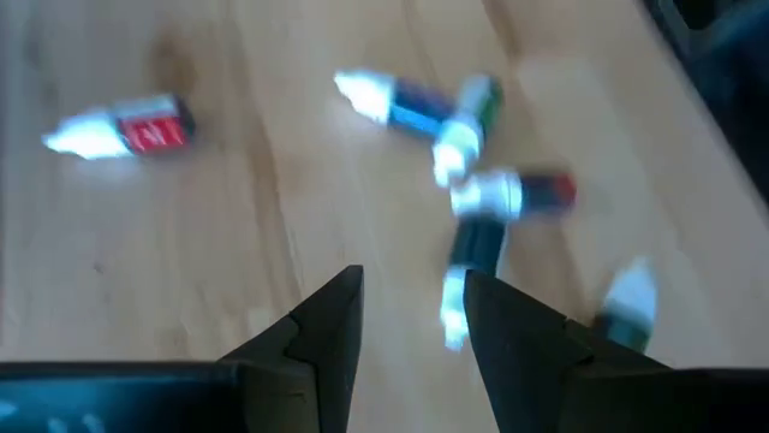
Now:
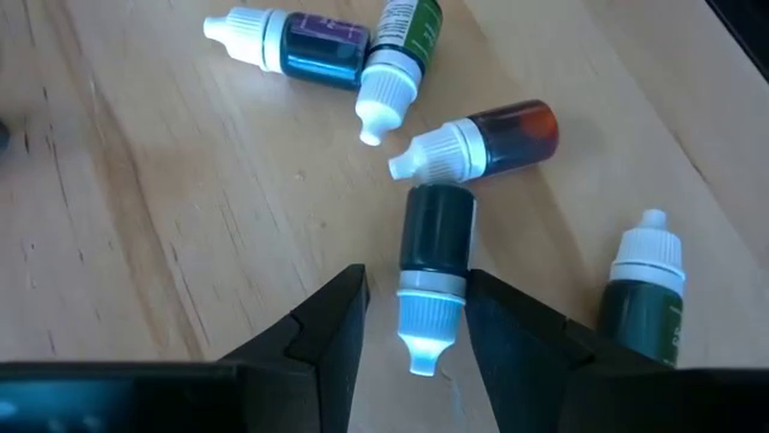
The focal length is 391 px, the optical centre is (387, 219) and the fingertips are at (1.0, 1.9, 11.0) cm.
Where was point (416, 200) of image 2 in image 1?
[465, 225]
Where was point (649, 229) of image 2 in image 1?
[635, 271]
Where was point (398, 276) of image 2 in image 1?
[445, 276]
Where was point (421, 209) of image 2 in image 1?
[470, 232]
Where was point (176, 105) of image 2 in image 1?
[307, 131]
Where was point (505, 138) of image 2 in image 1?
[537, 193]
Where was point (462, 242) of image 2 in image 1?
[494, 259]
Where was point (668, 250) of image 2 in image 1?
[646, 288]
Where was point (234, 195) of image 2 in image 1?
[339, 199]
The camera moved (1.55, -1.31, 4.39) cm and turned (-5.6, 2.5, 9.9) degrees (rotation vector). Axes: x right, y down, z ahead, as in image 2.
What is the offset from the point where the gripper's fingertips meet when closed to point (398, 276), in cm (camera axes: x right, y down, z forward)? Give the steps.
Match in image 1: (445, 276)
Lens distortion: small
Without the rotation = (445, 276) rotated by (5.6, -2.5, -9.9) degrees = (433, 228)
Parallax in y = 228 - 276 = -48 px
Pixels from centre = 228 - 219 = 9 px
Depth = (focal length * move down - pixels from centre * move ahead) / parallax = (391 * (-1.31) - 9 * 4.39) / (-48) = (-512.21 - 39.51) / (-48) = -551.72 / (-48) = 11.5 cm
Right of the camera = (x - centre x) * depth / focal length = (398 - 387) * 11.5 / 391 = 0.3 cm
Down from the camera = (y - centre y) * depth / focal length = (276 - 219) * 11.5 / 391 = 1.7 cm
Offset = (right, down, depth) - fingertips = (0.3, 1.7, 11.5) - (1.0, 1.9, 11.0) = (-0.7, -0.2, 0.5) cm
Between the fingers? maybe
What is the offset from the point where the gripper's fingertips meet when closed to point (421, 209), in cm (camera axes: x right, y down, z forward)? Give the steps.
Match in image 1: (470, 232)
Lens distortion: small
Without the rotation = (470, 232) rotated by (5.6, -2.5, -9.9) degrees = (450, 181)
Parallax in x = 450 - 421 = 29 px
Pixels from centre = 450 - 387 = 63 px
Depth = (focal length * move right - pixels from centre * move ahead) / parallax = (391 * 1.55 - 63 * 4.39) / 29 = (606.05 - 276.57) / 29 = 329.48 / 29 = 11.4 cm
Right of the camera = (x - centre x) * depth / focal length = (421 - 387) * 11.4 / 391 = 1.0 cm
Down from the camera = (y - centre y) * depth / focal length = (209 - 219) * 11.4 / 391 = -0.3 cm
Offset = (right, down, depth) - fingertips = (1.0, -0.3, 11.4) - (1.0, 1.9, 11.0) = (0.0, -2.2, 0.4) cm
Between the fingers? no
